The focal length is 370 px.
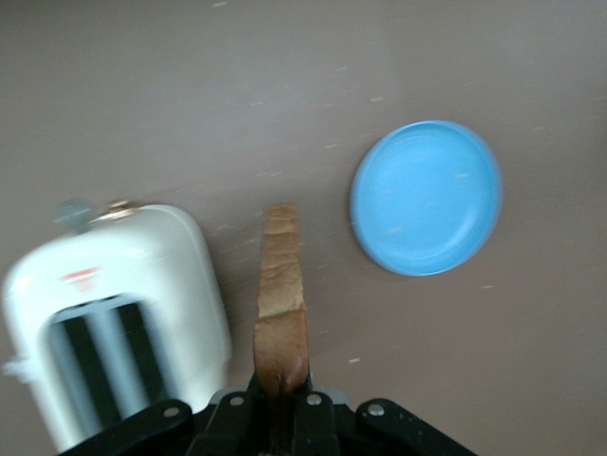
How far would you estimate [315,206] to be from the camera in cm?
46.7

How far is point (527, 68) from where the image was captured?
490mm

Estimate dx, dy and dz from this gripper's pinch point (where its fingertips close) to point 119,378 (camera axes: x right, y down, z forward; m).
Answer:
(-0.144, 0.058, 0.135)

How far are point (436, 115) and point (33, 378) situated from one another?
50.4cm

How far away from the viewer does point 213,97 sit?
42.1cm

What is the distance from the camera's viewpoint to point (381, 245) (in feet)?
1.586

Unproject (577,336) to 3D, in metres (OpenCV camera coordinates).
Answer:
(0.437, 0.169, 0.588)

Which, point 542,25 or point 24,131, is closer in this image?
point 24,131

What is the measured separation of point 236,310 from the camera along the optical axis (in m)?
0.471

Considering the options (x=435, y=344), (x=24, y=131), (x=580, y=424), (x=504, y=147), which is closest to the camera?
(x=24, y=131)

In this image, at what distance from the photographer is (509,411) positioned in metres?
0.588

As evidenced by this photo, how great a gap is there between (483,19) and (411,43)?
0.104 meters

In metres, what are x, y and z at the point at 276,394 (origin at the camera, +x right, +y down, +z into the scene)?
(-0.010, 0.055, 0.124)

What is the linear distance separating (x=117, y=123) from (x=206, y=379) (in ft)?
0.957

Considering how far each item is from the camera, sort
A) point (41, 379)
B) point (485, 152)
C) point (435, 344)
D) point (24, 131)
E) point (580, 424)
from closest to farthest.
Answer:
1. point (41, 379)
2. point (24, 131)
3. point (485, 152)
4. point (435, 344)
5. point (580, 424)

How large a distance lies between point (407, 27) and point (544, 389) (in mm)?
592

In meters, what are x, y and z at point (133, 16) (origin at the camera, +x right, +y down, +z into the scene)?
(-0.186, -0.231, 0.391)

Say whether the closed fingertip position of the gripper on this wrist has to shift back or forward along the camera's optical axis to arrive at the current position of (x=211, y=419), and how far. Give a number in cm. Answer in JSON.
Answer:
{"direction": "back", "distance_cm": 5.6}

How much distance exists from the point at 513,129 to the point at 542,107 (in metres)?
0.053

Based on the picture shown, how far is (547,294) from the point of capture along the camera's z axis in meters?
0.563

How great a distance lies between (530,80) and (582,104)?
0.305ft

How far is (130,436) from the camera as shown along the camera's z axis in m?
0.099

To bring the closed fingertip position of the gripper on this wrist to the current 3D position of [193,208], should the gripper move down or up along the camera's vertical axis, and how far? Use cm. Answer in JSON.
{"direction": "up", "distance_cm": 9.0}

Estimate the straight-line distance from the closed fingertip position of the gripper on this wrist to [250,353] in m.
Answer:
0.342

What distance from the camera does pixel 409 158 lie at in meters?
0.472

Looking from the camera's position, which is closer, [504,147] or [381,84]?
[381,84]

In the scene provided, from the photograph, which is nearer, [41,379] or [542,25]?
[41,379]
